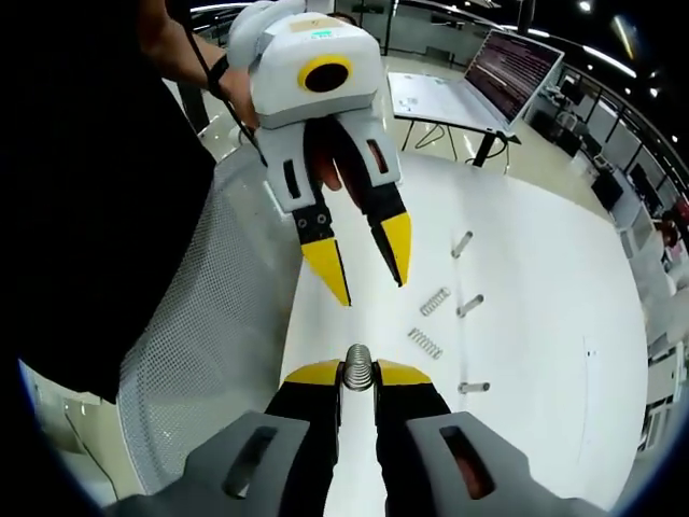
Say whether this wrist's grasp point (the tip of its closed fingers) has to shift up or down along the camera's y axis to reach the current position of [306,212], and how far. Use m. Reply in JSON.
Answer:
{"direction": "up", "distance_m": 0.092}

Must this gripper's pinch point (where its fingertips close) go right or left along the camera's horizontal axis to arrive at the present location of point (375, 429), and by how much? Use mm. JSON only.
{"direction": "right", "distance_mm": 22}

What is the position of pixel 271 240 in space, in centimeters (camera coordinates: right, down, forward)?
(-11.2, -3.1, 29.8)

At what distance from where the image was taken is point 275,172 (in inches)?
5.02

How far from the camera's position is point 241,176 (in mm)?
239

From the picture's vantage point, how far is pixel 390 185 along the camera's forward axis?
140mm

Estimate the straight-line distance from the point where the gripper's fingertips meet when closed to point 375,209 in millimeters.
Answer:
97

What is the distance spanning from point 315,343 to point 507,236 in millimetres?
401

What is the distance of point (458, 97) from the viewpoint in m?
0.405

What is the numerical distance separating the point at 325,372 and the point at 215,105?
3.906 m

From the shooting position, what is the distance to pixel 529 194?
0.461 metres

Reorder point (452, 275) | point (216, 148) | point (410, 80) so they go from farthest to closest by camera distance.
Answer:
point (216, 148) → point (410, 80) → point (452, 275)

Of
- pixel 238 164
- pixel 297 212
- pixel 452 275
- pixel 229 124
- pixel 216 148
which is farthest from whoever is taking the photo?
pixel 229 124

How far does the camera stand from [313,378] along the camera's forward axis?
0.288 ft

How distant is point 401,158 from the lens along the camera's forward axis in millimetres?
475

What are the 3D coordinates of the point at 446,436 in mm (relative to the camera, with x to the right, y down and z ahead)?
(28, 53, 50)

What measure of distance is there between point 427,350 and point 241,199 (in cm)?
30.1

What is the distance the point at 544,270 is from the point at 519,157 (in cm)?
274.6

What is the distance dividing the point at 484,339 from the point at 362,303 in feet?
0.623

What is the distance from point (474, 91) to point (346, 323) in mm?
654

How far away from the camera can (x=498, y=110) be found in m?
0.336

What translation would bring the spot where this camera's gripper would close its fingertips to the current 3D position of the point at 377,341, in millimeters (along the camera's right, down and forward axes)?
(26, 39, 152)

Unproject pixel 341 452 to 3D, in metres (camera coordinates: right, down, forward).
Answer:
(-0.014, 0.227, 0.203)

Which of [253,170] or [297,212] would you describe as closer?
[297,212]

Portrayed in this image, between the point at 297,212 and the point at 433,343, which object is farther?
the point at 433,343

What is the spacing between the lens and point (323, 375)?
9.2 cm

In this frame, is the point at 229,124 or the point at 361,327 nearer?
the point at 361,327
